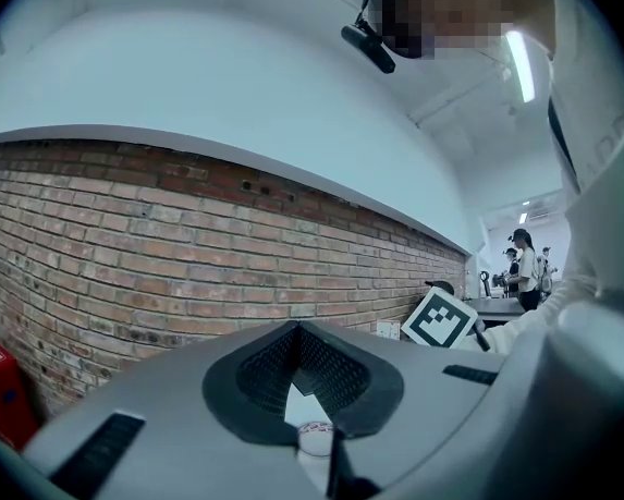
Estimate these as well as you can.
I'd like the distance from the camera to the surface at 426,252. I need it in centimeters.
About 135.5 centimetres.

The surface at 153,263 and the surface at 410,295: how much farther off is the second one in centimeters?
About 71.6 centimetres.

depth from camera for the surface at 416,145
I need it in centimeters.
About 134.1 centimetres.

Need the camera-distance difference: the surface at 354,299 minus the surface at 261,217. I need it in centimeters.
About 20.1 centimetres.

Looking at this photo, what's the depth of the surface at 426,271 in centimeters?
About 131.6 centimetres.

